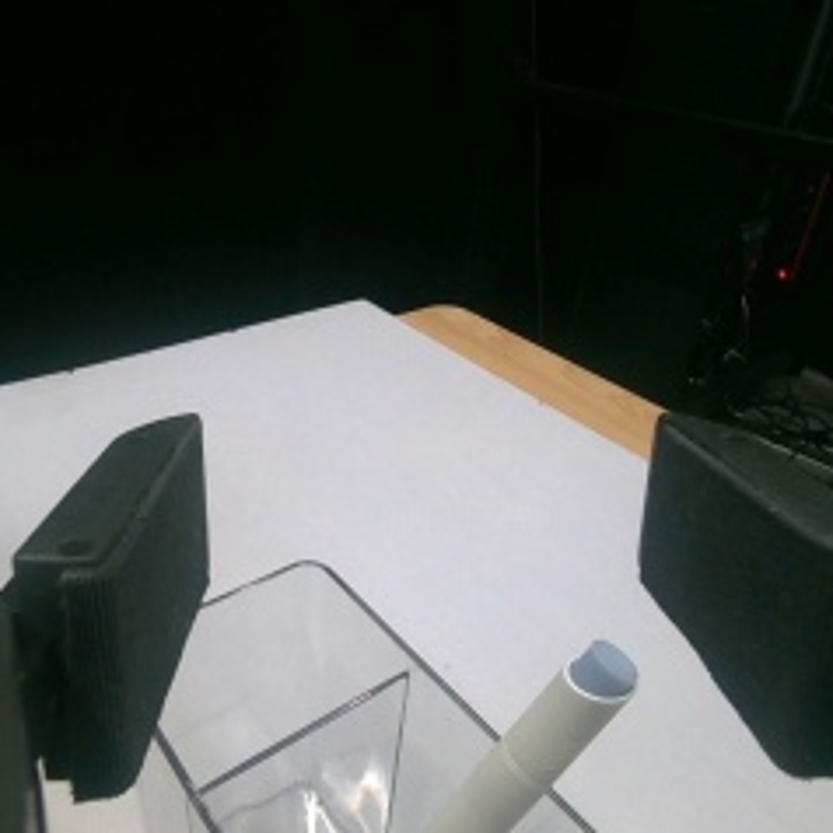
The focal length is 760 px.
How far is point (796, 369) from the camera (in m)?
2.016
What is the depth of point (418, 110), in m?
1.058
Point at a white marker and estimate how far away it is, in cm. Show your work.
Pixel: (579, 701)
Edges: (510, 733), (556, 775)
Size in the image = sqrt((556 - 510)**2 + (775 - 733)**2) = 62 px
Actual size ~ 1.2 cm
Depth = focal length * actual size / size in the image = 760 * 1.2 / 62 = 14.7 cm
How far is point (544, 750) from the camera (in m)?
0.147
